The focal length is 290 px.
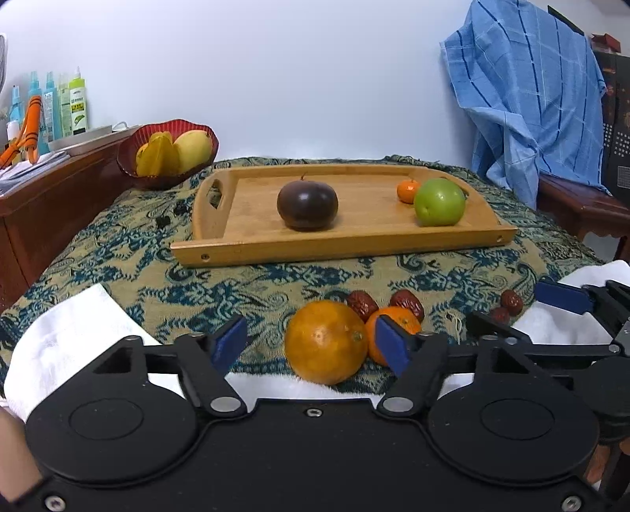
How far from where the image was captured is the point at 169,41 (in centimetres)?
57.7

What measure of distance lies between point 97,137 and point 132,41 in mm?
353

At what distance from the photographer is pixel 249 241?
25.6cm

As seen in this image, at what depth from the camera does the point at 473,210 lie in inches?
13.74

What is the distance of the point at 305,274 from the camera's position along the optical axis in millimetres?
265

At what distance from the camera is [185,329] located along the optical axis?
204 mm

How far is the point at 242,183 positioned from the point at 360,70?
1.672 feet

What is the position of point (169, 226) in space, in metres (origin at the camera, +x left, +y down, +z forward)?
(0.181, -0.027, 0.341)

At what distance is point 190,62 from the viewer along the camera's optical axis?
0.621 metres

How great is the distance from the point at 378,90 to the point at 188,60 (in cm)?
52.8

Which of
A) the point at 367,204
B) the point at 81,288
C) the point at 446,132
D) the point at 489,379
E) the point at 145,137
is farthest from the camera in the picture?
the point at 446,132

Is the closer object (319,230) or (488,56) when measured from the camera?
(319,230)

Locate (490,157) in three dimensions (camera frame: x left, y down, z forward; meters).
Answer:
(-0.556, -0.283, 0.771)

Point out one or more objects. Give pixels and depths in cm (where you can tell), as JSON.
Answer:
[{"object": "wooden tray", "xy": [354, 244], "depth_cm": 27.5}, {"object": "green apple", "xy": [439, 202], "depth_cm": 29.3}, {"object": "small tangerine", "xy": [407, 191]}, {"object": "red bowl", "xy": [168, 182], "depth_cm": 49.0}, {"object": "white towel", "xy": [66, 335]}, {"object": "dark purple fruit", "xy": [307, 205], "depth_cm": 29.1}]

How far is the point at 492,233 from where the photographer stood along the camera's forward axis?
294 mm

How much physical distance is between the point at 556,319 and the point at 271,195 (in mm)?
374

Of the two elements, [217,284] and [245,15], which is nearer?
[217,284]

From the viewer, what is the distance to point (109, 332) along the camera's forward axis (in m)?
0.179
